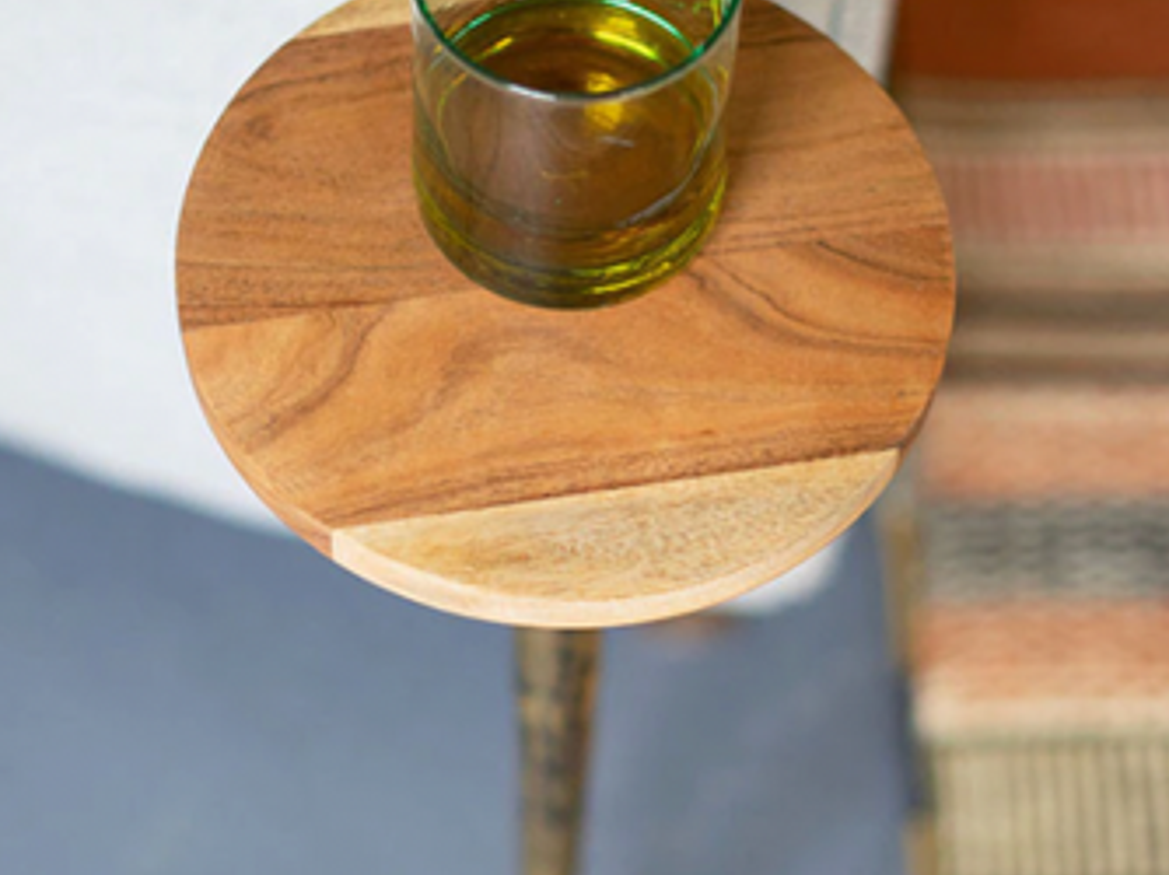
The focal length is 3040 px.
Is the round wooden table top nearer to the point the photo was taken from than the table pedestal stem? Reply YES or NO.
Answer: YES
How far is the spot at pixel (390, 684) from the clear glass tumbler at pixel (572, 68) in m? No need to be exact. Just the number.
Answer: 0.6
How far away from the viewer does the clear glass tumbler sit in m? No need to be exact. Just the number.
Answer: 0.9
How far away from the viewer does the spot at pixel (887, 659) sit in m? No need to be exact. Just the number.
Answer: 1.5
